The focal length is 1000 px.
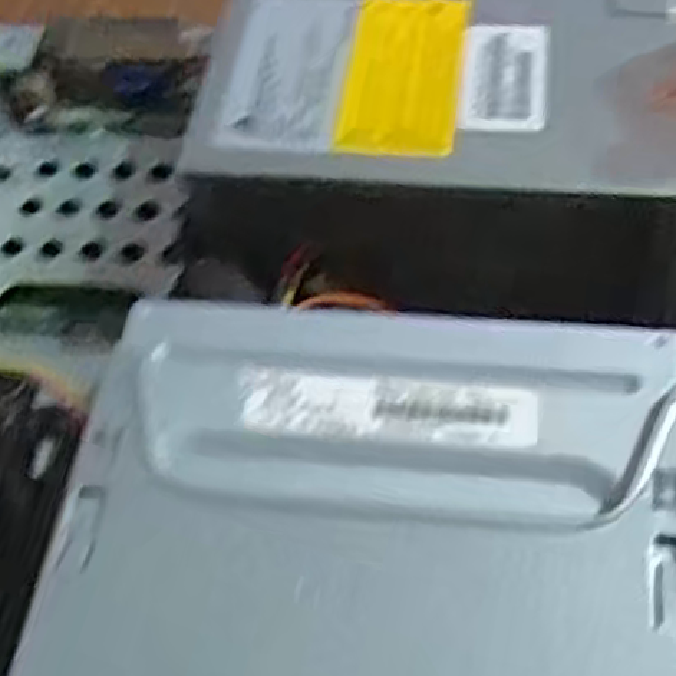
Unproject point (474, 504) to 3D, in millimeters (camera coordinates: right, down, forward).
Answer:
(32, 38, 231)

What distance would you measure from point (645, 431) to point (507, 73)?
12.3cm

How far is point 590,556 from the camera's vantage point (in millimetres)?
220

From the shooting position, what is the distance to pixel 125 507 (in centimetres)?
23.8

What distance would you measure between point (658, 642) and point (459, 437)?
0.211 feet

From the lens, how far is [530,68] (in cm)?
30.1

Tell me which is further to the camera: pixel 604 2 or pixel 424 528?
pixel 604 2

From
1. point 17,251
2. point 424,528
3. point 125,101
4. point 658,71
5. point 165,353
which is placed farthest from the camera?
point 125,101

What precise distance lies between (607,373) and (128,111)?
0.258 m

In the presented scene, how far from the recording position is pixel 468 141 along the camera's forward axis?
28.9 centimetres

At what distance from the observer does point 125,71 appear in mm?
418

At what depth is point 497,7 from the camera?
1.036ft

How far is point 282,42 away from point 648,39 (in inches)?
4.47

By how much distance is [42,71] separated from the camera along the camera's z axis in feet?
1.398

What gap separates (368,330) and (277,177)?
57mm

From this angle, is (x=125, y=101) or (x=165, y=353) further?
(x=125, y=101)

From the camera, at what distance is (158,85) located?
419 mm

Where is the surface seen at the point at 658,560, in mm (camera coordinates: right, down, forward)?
(70, 49, 219)

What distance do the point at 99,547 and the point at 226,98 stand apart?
0.141 metres

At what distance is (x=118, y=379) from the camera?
26.2 cm

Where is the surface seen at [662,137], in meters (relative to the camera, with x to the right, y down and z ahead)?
(0.093, -0.058, 0.283)

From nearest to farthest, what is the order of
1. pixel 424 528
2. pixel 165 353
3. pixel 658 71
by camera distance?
pixel 424 528 → pixel 165 353 → pixel 658 71

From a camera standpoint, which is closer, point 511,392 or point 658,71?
point 511,392
